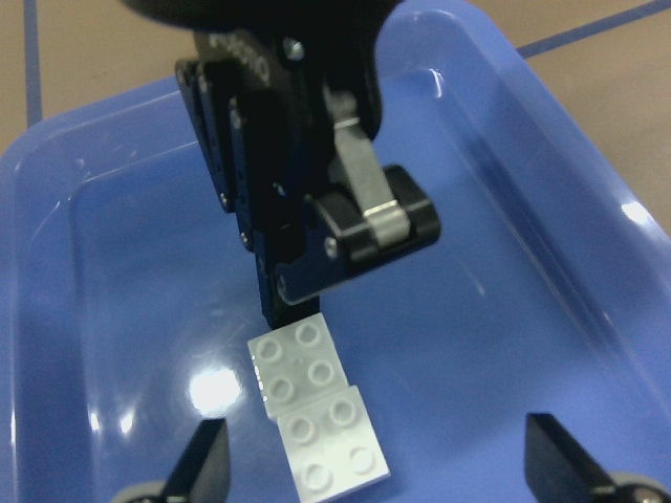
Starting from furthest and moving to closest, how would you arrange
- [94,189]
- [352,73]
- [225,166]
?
[94,189], [225,166], [352,73]

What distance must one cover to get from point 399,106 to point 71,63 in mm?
222

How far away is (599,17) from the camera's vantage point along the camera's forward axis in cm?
28.3

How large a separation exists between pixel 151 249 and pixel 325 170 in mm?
153

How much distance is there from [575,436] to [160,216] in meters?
0.211

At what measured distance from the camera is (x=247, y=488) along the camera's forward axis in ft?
0.609

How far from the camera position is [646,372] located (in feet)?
0.612

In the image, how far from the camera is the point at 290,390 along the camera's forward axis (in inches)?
7.05

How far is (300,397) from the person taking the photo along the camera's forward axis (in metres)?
0.178

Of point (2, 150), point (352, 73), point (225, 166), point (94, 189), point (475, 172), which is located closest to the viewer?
point (352, 73)

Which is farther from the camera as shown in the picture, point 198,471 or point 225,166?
point 225,166

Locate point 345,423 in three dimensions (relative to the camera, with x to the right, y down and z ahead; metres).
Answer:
(0.003, 0.061, 0.173)

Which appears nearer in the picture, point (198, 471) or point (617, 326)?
point (198, 471)

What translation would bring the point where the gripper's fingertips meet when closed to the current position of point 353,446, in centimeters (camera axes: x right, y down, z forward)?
(-0.6, 1.0, 0.9)

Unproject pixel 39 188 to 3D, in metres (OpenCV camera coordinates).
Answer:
(-0.153, -0.033, 0.250)

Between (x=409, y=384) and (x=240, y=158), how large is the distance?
4.57 inches

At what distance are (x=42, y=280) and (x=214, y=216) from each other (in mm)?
84

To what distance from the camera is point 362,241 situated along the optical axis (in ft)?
0.347

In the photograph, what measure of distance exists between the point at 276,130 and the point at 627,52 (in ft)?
0.785

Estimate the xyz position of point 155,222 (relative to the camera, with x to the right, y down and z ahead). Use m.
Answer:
(-0.093, -0.015, 0.250)

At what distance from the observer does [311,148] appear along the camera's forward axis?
0.116 metres

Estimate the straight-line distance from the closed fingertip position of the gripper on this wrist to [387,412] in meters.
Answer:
0.034

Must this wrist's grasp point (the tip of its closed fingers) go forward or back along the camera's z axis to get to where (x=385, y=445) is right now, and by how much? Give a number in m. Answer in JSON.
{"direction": "forward", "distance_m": 0.027}

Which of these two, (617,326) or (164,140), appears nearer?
(617,326)

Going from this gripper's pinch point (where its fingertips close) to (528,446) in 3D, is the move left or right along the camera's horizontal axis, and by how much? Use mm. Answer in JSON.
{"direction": "right", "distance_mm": 44}

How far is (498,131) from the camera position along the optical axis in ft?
0.781

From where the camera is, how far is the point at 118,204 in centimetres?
25.8
